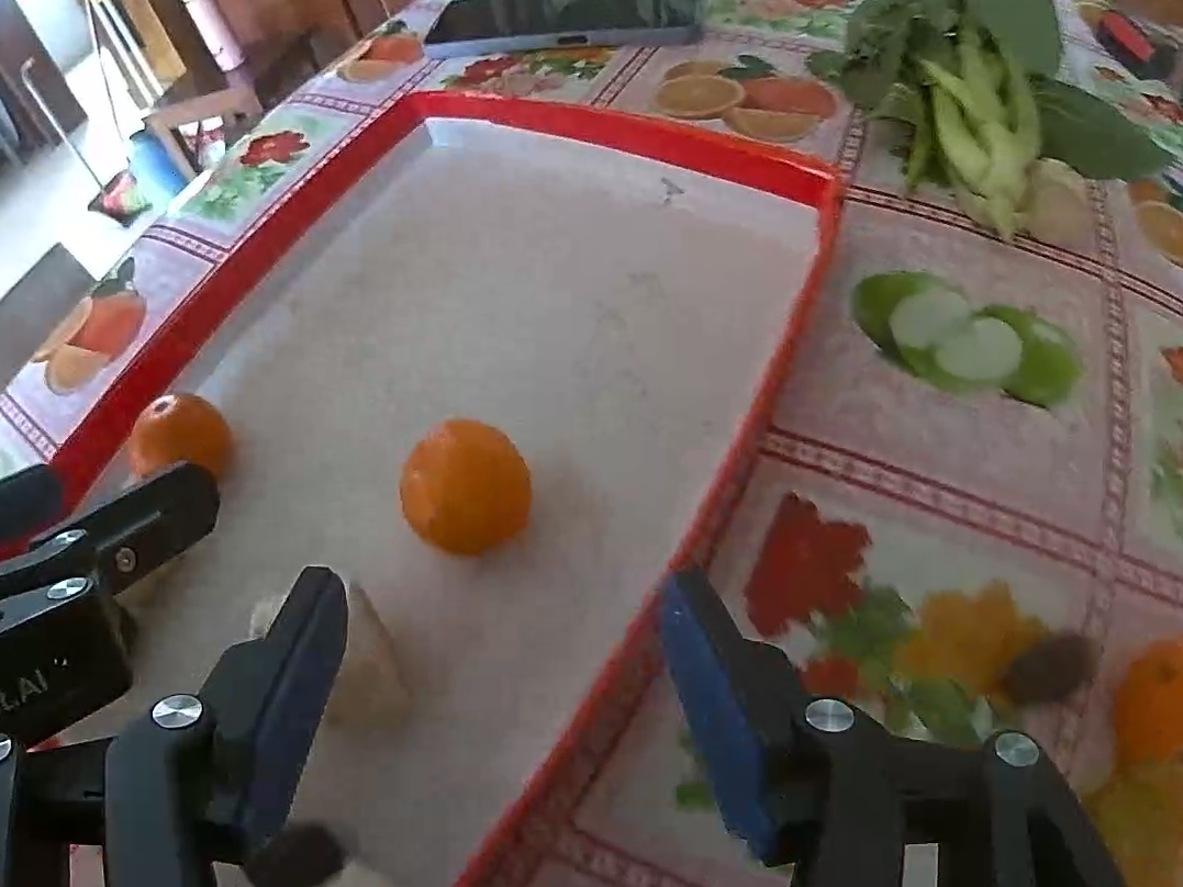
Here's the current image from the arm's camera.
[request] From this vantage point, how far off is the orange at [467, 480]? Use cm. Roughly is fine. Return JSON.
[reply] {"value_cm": 17}
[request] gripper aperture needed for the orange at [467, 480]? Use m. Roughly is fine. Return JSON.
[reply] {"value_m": 0.03}
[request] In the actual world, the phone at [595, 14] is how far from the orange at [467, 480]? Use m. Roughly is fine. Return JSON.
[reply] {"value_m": 0.31}
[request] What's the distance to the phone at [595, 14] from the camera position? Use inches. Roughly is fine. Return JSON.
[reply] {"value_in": 14}
